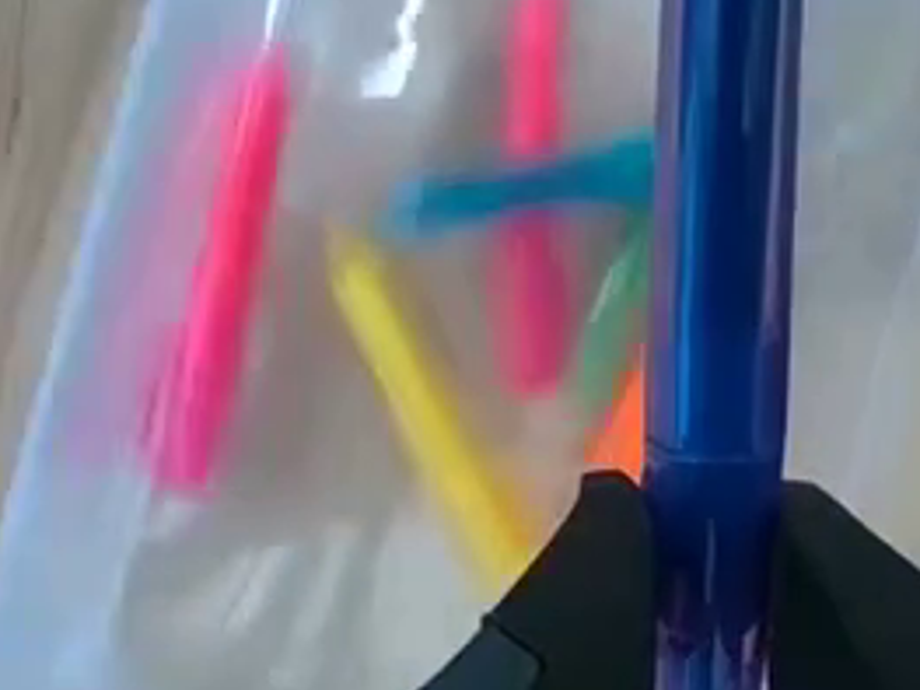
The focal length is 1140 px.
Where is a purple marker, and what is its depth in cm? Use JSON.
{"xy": [718, 530], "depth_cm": 9.7}
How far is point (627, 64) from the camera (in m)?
0.248
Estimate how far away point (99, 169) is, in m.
0.223
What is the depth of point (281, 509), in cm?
23.4
